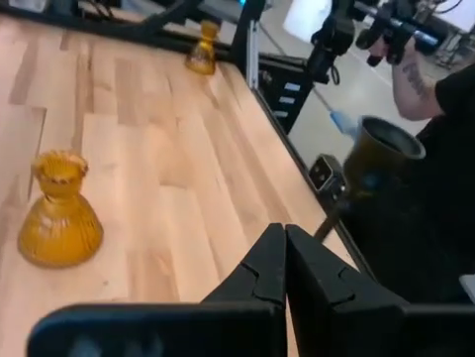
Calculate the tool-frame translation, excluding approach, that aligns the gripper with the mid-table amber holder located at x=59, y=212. The gripper should go 6.5 inches left and 2.1 inches down.
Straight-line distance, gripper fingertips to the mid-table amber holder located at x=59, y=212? I'd put it at 8.6 inches.
